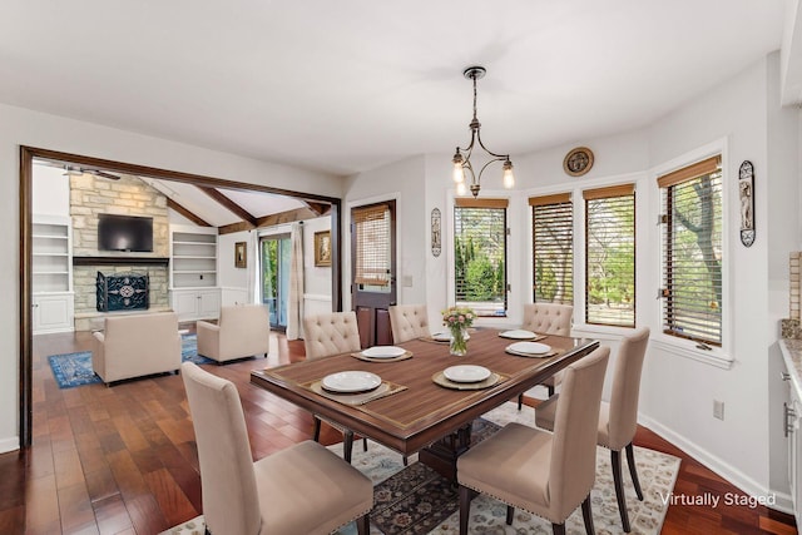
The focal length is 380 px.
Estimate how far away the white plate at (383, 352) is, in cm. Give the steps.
Edges: (360, 353), (406, 351)
Actual size ≈ 29.1 cm
Size in pixels = sqrt((406 - 360)^2 + (353 - 351)^2) = 46 px
Depth = focal length * actual size / size in pixels = 380 * 29.1 / 46 = 240.4 cm
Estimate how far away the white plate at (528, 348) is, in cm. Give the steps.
Edges: (506, 347), (551, 348)
Actual size ≈ 29.5 cm
Size in pixels = sqrt((551 - 506)^2 + (348 - 347)^2) = 45 px
Depth = focal length * actual size / size in pixels = 380 * 29.5 / 45 = 249.1 cm
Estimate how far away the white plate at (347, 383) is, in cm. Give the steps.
Edges: (320, 383), (381, 380)
Actual size ≈ 29.0 cm
Size in pixels = sqrt((381 - 320)^2 + (383 - 380)^2) = 61 px
Depth = focal length * actual size / size in pixels = 380 * 29.0 / 61 = 180.7 cm
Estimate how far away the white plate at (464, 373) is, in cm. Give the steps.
Edges: (442, 373), (491, 373)
Actual size ≈ 24.6 cm
Size in pixels = 491 - 442 = 49 px
Depth = focal length * actual size / size in pixels = 380 * 24.6 / 49 = 190.8 cm
